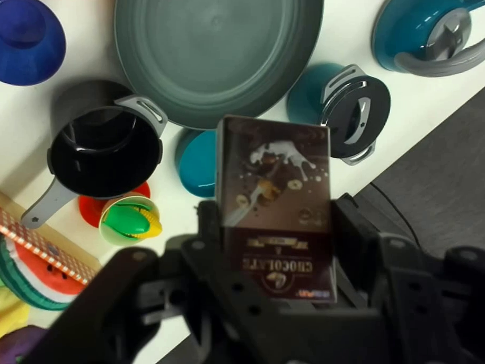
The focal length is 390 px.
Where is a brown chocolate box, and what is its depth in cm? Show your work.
Position in the image: (274, 156)
Edge pixels: (270, 121), (278, 298)
Size in pixels = √((278 - 270)² + (298 - 121)²) = 177 px
Real size ≈ 6.9 cm
Distance from the camera = focal length × real size / size in pixels = 390 × 6.9 / 177 = 15.2 cm
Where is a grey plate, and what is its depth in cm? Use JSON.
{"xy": [215, 38], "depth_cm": 47.4}
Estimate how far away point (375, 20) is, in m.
0.55
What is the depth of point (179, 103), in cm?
48.7
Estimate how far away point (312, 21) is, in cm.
48.1
